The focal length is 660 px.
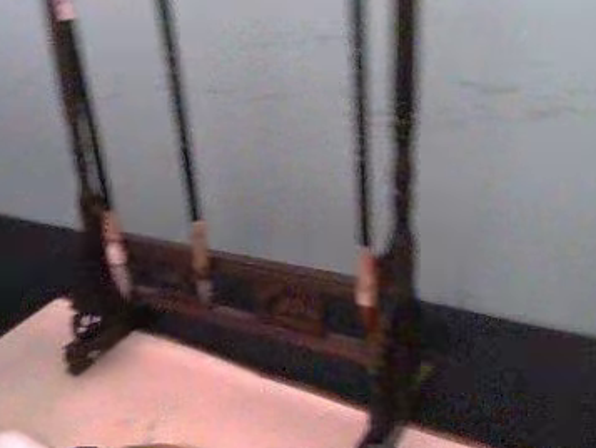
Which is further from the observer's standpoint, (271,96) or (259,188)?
(259,188)

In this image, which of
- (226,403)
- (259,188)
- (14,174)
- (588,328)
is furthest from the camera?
(14,174)

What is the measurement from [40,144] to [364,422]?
0.531m

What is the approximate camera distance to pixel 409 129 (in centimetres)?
35.0

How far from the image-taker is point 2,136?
0.801m

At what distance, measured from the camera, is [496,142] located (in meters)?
0.500

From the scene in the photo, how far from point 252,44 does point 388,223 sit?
7.46 inches

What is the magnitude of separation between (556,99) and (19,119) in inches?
23.35

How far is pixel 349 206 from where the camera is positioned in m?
0.582

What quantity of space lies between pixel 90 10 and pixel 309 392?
42.8 centimetres

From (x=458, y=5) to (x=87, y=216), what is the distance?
1.002 ft

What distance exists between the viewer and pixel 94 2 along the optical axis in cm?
63.1

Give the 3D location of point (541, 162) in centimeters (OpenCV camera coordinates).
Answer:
(16.8, -4.2, 49.0)

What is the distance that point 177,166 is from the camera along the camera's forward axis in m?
0.661

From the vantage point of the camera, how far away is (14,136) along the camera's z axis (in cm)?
78.8

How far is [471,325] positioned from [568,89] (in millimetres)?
189

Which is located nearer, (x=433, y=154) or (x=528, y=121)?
(x=528, y=121)

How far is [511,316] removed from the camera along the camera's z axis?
1.795 ft

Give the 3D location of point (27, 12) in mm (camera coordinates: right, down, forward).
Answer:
(-291, -229, 685)

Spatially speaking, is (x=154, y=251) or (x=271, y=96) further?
(x=271, y=96)

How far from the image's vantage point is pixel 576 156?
0.478 m

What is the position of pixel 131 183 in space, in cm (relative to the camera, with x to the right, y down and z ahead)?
(-18.3, -4.5, 70.7)

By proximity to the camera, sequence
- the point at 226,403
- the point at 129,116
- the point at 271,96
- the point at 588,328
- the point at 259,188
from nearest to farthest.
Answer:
1. the point at 226,403
2. the point at 588,328
3. the point at 271,96
4. the point at 259,188
5. the point at 129,116
